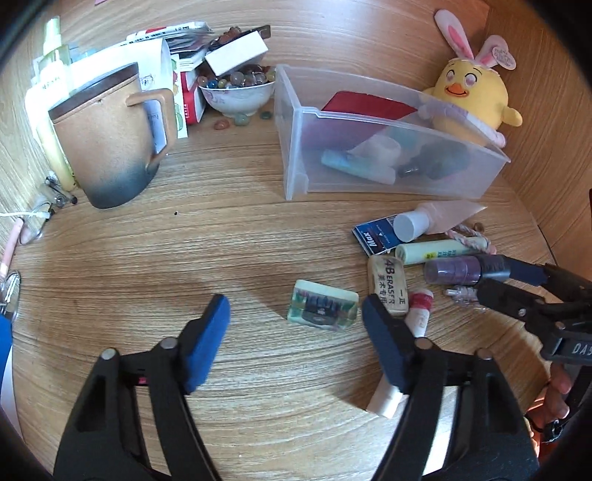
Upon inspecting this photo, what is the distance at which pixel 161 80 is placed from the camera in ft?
0.474

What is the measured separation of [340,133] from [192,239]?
126 mm

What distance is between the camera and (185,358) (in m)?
0.064

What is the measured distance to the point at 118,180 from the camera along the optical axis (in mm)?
141

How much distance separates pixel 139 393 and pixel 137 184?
16.5 cm

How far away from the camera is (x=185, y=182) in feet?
0.608

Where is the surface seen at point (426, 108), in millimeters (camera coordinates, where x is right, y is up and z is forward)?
(200, 201, 264)

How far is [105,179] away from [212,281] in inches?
5.03

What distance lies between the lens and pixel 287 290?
135mm

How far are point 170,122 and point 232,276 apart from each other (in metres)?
0.123

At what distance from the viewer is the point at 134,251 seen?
138 mm

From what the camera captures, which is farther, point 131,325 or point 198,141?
point 198,141

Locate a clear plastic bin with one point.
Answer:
(389, 174)

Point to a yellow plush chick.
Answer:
(470, 93)

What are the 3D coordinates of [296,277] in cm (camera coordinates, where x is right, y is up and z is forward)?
(0.0, -2.4, 14.1)

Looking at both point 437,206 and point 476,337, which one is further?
point 437,206

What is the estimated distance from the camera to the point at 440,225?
16.0 cm

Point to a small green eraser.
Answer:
(323, 304)

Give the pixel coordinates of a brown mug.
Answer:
(107, 141)

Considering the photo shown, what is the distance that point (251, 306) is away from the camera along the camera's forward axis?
127 millimetres
